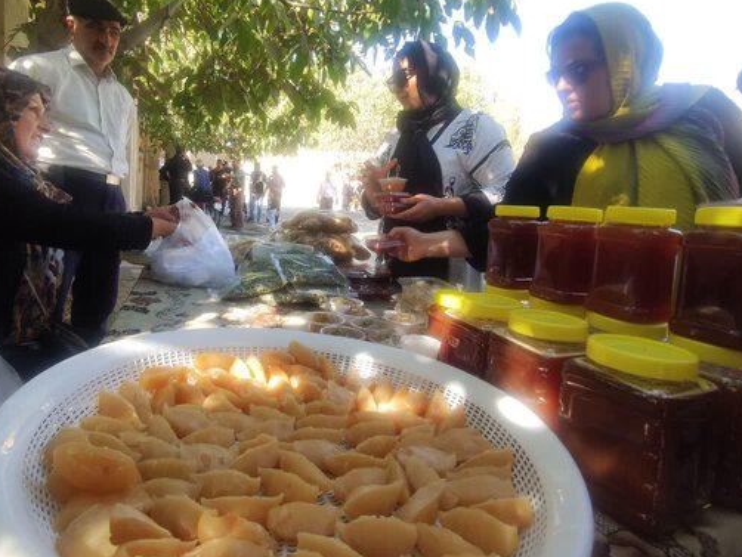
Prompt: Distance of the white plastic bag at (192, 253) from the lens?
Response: The depth is 186.3 cm.

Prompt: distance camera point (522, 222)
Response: Somewhere near 89.8 cm.

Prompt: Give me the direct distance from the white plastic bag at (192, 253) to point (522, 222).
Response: approx 119.4 cm

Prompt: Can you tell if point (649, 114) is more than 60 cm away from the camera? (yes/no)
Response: yes

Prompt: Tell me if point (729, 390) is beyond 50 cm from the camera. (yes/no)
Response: yes

